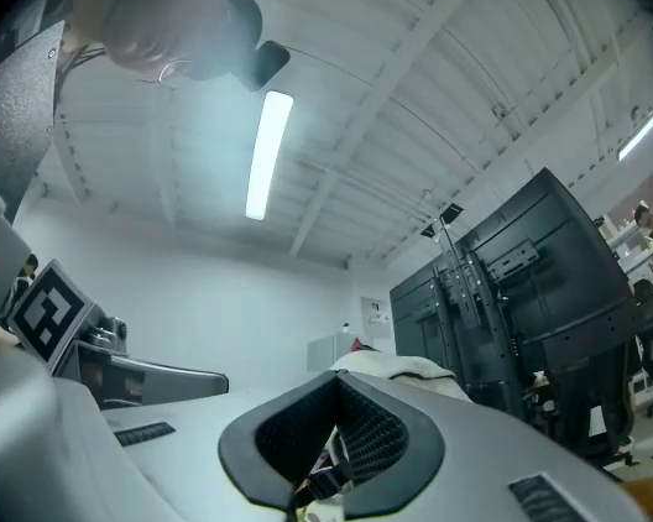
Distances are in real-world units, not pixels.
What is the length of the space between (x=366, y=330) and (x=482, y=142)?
268.5 centimetres

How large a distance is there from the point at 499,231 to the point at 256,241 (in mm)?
2696

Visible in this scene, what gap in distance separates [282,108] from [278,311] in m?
2.03

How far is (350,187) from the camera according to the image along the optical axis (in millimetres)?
2094

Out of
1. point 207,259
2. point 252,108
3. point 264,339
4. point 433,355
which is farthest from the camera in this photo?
point 207,259

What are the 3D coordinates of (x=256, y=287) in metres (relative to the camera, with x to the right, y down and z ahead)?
(-0.883, 0.328, 2.280)

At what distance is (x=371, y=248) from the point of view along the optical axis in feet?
9.84

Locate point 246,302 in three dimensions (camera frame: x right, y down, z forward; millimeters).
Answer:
(-962, 487, 2133)

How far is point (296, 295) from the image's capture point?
7.979 feet

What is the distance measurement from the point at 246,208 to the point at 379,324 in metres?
2.21

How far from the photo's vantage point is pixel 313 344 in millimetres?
1994

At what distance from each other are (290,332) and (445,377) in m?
2.05

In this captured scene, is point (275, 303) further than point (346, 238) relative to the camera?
No

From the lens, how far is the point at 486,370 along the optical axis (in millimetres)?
508

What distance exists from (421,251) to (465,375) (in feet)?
9.09

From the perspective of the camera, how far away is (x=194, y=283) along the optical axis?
1992 mm

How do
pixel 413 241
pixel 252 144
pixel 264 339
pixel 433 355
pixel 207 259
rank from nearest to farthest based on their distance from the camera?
pixel 433 355, pixel 252 144, pixel 264 339, pixel 207 259, pixel 413 241

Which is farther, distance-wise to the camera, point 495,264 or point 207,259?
point 207,259

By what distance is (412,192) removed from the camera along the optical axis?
6.964 ft

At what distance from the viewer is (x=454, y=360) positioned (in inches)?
23.37

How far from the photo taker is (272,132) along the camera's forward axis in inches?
47.48

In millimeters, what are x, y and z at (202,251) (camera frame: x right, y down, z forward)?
(-1632, -138, 2240)

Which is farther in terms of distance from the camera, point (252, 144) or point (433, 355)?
point (252, 144)
